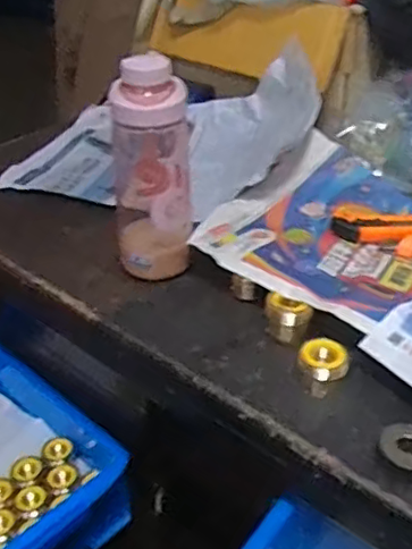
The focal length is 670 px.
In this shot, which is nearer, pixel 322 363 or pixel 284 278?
pixel 322 363

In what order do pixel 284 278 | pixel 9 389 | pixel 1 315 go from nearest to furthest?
1. pixel 284 278
2. pixel 1 315
3. pixel 9 389

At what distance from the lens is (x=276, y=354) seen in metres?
0.58

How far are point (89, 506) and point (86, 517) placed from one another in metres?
0.02

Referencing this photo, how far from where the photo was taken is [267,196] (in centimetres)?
74.0

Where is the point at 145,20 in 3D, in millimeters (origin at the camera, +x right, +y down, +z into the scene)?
(-97, -411, 1049)

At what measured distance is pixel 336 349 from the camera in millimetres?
539

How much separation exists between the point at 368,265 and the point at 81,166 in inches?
16.53

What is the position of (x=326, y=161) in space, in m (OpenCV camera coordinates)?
(0.139, -0.131, 0.763)

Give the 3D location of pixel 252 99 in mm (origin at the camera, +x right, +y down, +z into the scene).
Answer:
(65, -243, 906)

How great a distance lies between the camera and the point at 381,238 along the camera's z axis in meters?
0.67

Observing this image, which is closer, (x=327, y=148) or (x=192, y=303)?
(x=192, y=303)

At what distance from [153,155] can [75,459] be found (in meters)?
0.41

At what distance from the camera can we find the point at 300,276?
0.62m

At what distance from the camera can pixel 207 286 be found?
2.156ft

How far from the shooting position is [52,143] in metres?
0.93

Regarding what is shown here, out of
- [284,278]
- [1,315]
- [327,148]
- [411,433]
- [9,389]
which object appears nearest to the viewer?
[411,433]

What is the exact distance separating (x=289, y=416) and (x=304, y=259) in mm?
176

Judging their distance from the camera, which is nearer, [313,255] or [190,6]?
[313,255]

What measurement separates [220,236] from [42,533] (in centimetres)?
34.9

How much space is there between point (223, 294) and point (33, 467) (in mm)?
348

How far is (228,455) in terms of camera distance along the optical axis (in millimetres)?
846

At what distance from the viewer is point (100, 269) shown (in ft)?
2.23
